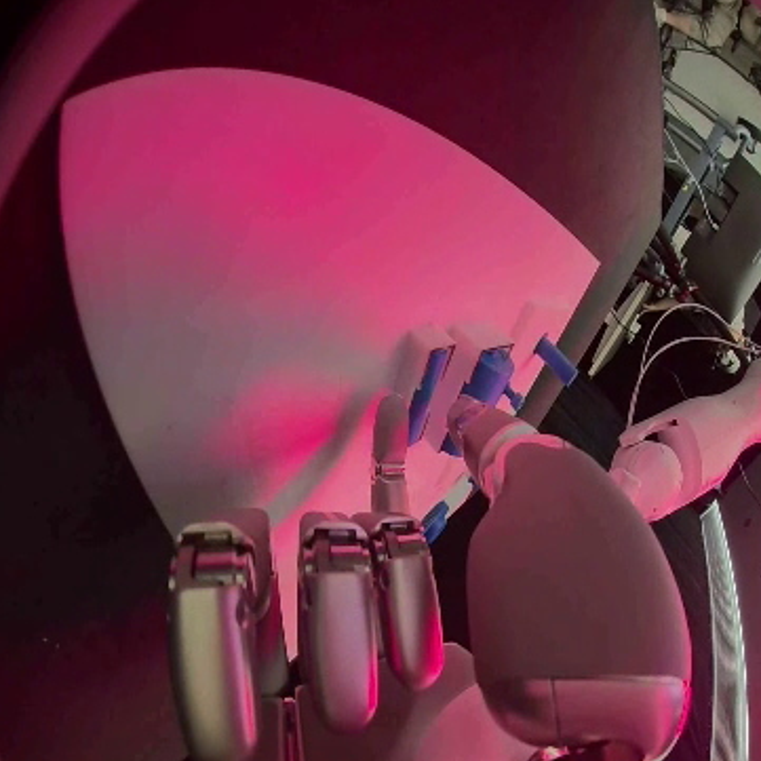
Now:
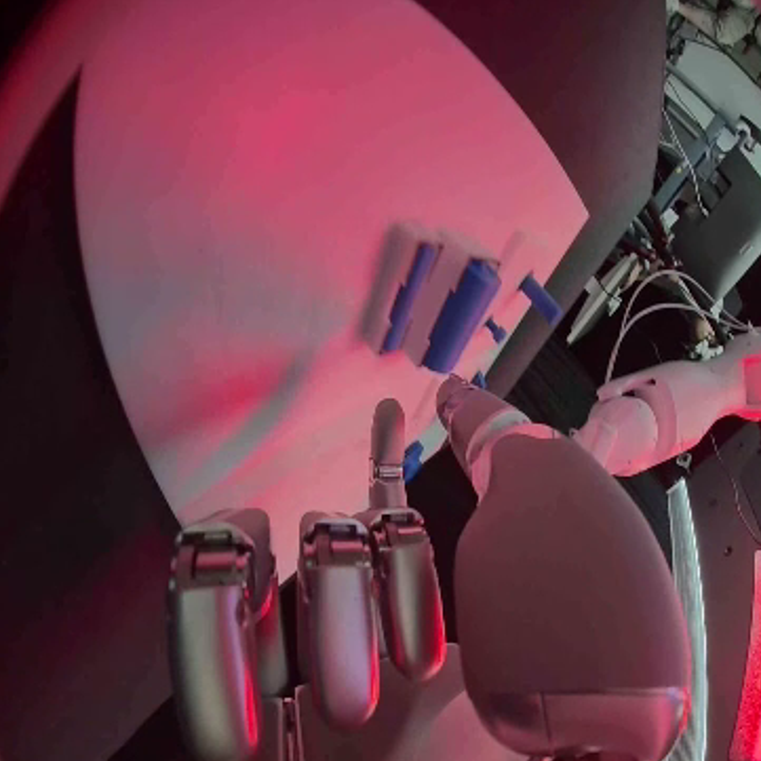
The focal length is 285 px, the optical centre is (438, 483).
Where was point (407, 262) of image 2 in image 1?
[421, 369]
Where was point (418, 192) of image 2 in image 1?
[427, 301]
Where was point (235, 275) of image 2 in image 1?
[263, 412]
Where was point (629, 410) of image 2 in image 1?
[652, 455]
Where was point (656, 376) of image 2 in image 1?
[678, 416]
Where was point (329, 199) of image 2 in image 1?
[343, 331]
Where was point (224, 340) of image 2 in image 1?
[258, 464]
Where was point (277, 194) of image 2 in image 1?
[294, 340]
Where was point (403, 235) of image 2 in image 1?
[415, 345]
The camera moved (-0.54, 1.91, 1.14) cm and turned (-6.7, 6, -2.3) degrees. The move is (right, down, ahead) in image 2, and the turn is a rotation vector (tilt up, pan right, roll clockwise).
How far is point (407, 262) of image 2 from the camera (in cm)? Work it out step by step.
Same point in image 1: (421, 369)
Lens distortion: too large to triangulate
Estimated depth: about 10.7 cm
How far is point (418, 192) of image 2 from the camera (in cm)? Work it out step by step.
Same point in image 1: (427, 301)
Lens distortion: too large to triangulate
Estimated depth: about 9.4 cm
